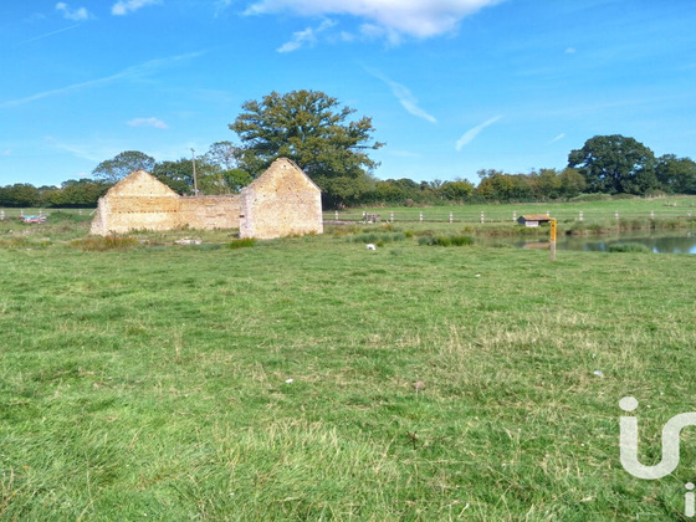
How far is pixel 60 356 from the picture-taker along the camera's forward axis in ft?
17.0

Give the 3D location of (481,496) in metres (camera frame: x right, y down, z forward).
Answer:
(0.68, 1.21, 2.73)

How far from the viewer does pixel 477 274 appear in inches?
475

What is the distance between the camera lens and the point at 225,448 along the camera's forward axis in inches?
121

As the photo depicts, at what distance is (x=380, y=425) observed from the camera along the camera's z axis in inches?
142

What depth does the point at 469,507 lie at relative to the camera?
103 inches

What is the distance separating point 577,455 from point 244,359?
320 cm

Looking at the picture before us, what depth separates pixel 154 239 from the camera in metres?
26.3

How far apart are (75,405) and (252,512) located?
6.57ft

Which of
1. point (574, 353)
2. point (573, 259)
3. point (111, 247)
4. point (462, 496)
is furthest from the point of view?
point (111, 247)

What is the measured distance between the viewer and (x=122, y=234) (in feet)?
105

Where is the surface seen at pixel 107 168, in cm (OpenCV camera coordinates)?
(-3266, -1257, 6928)

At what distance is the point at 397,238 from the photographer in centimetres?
2465

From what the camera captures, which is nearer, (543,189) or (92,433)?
(92,433)

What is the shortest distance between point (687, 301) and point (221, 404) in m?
7.26

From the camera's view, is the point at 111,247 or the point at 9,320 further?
the point at 111,247

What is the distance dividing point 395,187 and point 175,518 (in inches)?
2467

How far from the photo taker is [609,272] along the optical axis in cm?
1190

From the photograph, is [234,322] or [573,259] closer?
[234,322]

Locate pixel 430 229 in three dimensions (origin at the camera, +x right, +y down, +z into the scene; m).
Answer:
(5.04, -1.95, 32.61)

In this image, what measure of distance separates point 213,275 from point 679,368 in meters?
9.53

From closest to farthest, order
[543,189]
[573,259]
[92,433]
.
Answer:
[92,433] → [573,259] → [543,189]

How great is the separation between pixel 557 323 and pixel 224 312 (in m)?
4.53
